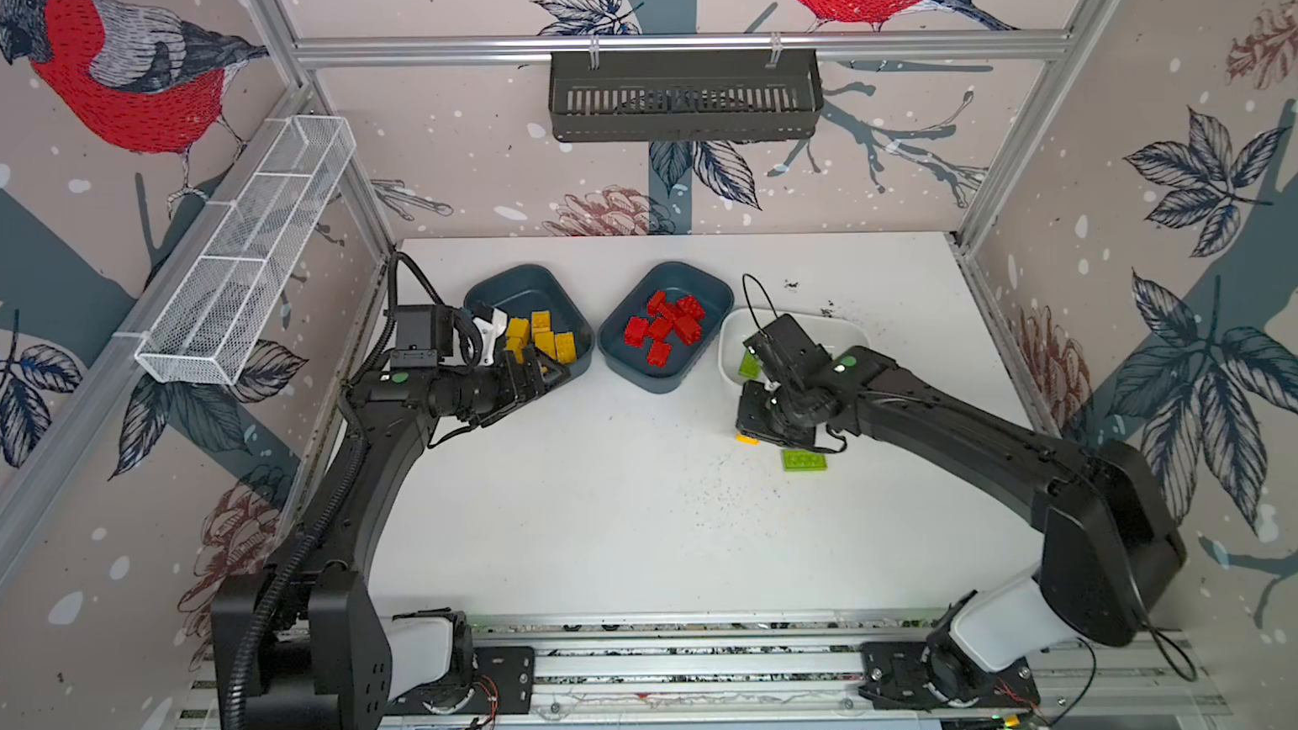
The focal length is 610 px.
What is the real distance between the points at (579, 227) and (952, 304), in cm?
74.4
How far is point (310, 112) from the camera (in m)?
0.998
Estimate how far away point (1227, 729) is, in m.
0.718
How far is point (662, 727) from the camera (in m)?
0.717
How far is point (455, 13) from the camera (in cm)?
94.0
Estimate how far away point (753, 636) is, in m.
0.804
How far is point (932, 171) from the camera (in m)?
1.179
